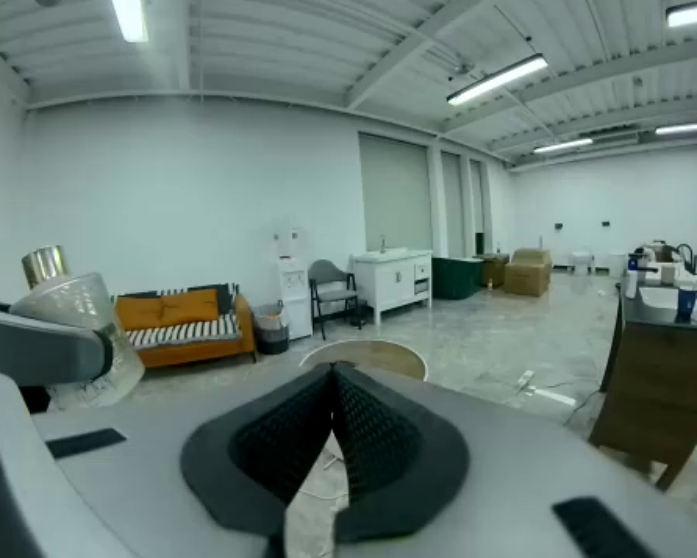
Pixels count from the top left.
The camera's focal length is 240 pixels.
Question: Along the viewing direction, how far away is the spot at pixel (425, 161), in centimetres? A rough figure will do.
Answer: 378

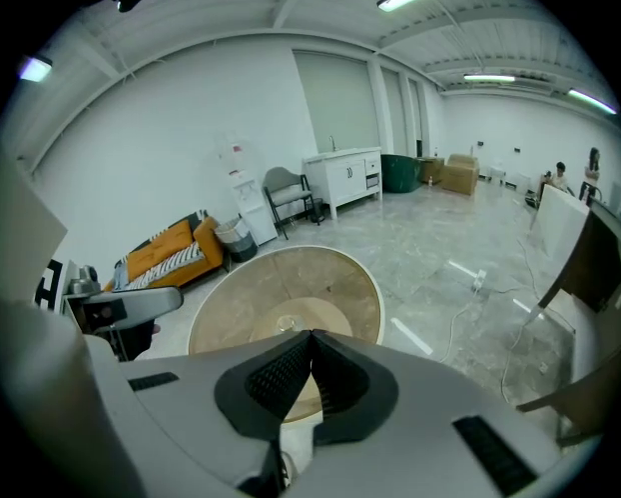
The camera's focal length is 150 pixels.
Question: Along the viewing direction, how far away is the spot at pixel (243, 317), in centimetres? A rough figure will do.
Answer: 59

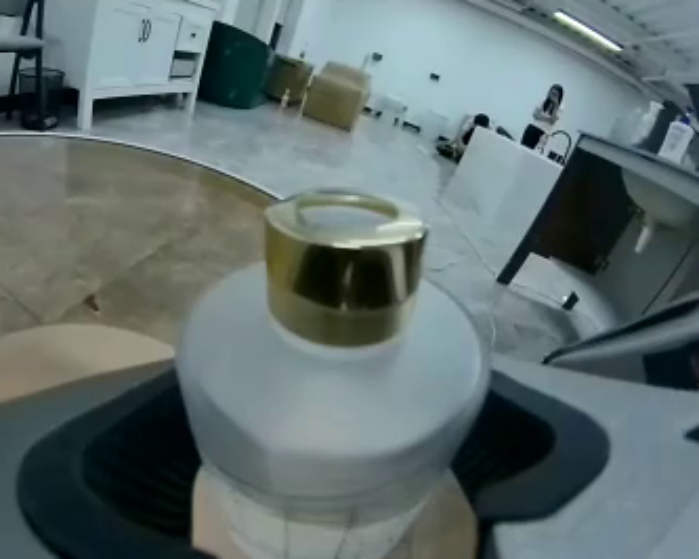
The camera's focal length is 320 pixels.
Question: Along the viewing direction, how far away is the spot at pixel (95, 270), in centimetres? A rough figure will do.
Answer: 36

